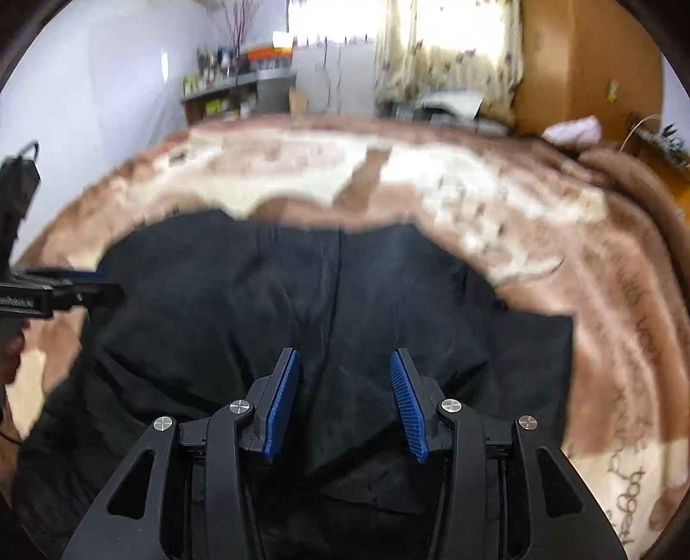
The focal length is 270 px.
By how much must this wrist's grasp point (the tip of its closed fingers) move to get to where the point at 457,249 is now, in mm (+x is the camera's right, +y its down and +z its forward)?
(145, -88, 185)

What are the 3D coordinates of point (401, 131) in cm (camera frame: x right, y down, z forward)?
(18.9, -50.9, 72.8)

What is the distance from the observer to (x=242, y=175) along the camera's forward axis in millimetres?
521

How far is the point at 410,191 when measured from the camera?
17.02 inches

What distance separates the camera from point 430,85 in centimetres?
121.9

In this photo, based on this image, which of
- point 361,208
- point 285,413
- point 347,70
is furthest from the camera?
point 347,70

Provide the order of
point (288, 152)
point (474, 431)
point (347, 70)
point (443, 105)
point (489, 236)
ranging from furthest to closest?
point (347, 70)
point (443, 105)
point (288, 152)
point (489, 236)
point (474, 431)

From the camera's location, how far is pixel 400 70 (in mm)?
1153

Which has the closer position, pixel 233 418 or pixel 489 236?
pixel 233 418

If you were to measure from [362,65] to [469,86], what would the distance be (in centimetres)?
69.7

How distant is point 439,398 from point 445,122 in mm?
1480

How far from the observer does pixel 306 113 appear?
154.5cm

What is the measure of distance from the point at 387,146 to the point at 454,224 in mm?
388

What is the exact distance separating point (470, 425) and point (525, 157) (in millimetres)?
905

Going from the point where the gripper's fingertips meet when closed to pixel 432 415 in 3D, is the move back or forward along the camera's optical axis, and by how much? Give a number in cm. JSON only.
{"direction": "back", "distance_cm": 5.6}

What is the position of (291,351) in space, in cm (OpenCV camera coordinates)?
(-2.2, 2.6, 10.9)

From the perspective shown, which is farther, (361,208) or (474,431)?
(361,208)

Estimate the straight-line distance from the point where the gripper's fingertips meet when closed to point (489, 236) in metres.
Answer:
0.316

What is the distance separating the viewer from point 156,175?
593mm

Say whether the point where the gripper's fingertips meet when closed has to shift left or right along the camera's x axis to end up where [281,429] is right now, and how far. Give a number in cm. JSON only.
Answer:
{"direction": "left", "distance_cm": 2.1}

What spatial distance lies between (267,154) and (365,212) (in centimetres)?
40.6

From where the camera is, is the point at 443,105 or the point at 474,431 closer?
the point at 474,431

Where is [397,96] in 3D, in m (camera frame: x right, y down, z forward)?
(0.337, -1.186, 1.282)

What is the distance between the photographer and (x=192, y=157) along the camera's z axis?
2.180ft

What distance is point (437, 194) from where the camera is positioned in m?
0.428

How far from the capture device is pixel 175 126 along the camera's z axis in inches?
53.66

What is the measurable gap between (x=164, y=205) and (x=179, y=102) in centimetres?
165.7
